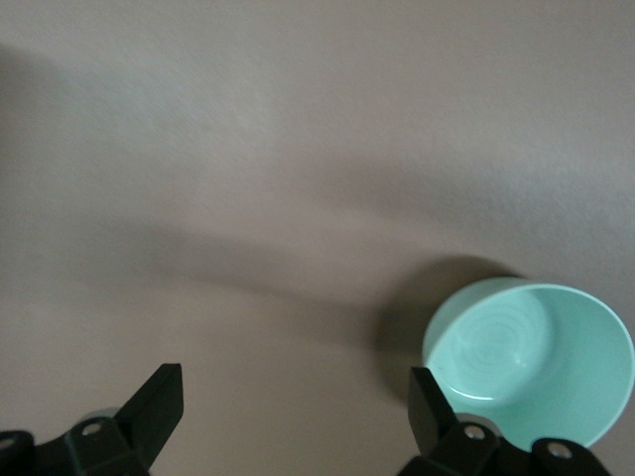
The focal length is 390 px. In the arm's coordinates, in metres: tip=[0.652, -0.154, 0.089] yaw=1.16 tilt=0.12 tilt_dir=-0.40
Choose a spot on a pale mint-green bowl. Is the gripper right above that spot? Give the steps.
Pale mint-green bowl: at (534, 357)
Where the gripper would land: (304, 307)
Error right in the image ≈ 0.156 m
Error up in the image ≈ -0.041 m
Image right, in the arm's axes = (cos(yaw), sin(yaw)) = (cos(1.16), sin(1.16)) = (0.399, 0.917)
Image up, in the arm's axes = (-sin(yaw), cos(yaw)) = (-0.917, 0.399)
Move = error right × image right + error up × image up = 0.156 × (0.399, 0.917) + (-0.041) × (-0.917, 0.399) = (0.100, 0.127) m
Target = tip + move = (0.652, -0.154) + (0.100, 0.127) = (0.752, -0.027) m
Distance to move = √(0.100² + 0.127²) = 0.162 m
Lined up (within 0.02 m)? 0.162 ≥ 0.02, so no
